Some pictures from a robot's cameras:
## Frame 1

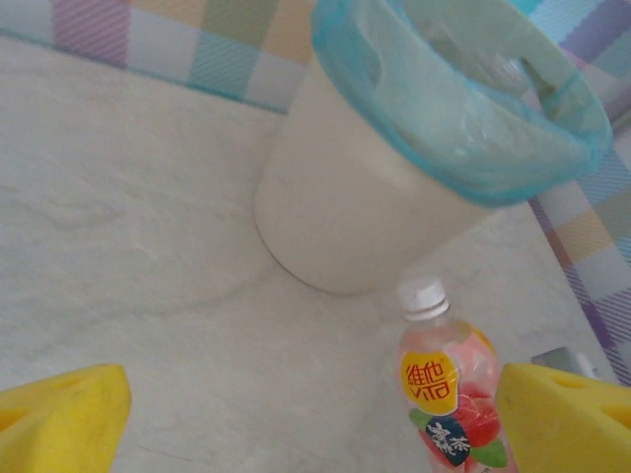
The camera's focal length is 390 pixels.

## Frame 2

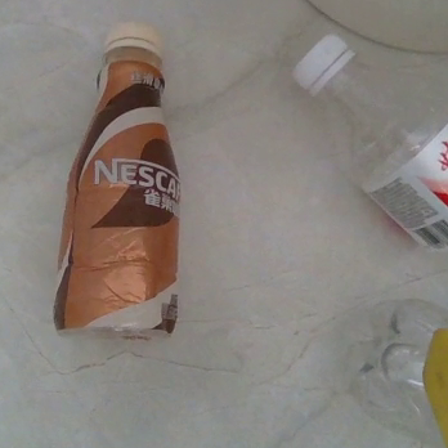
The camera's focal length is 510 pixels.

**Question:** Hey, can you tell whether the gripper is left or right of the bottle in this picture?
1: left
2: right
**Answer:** 2: right

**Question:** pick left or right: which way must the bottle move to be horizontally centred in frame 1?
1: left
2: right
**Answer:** 1: left

